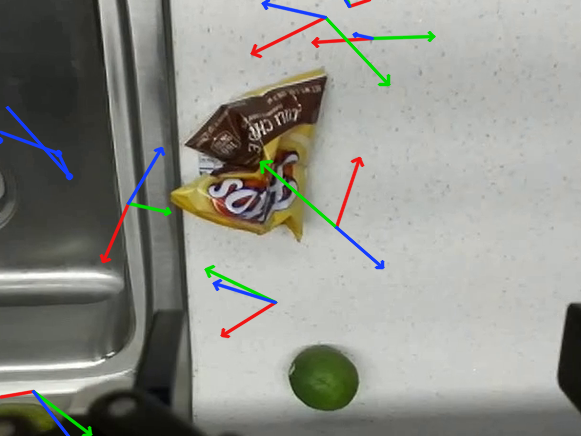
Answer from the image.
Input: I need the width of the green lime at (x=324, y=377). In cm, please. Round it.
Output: about 7 cm
